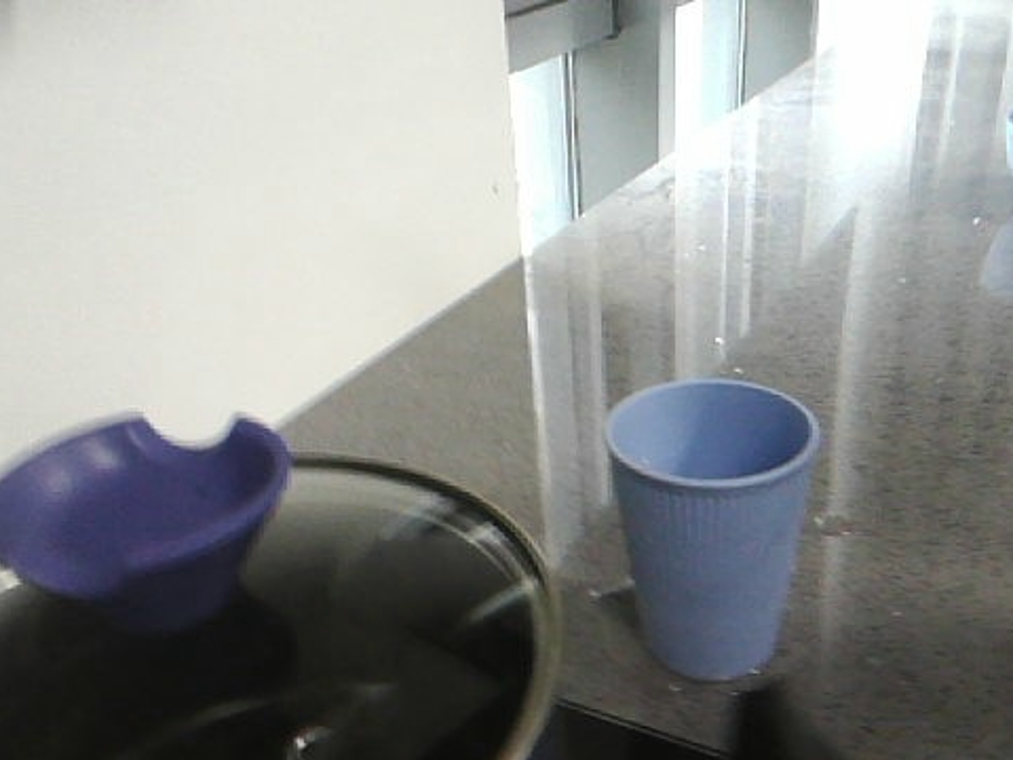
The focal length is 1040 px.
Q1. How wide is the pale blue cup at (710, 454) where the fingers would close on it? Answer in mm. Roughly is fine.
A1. 70 mm

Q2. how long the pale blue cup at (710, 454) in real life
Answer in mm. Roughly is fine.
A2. 122 mm

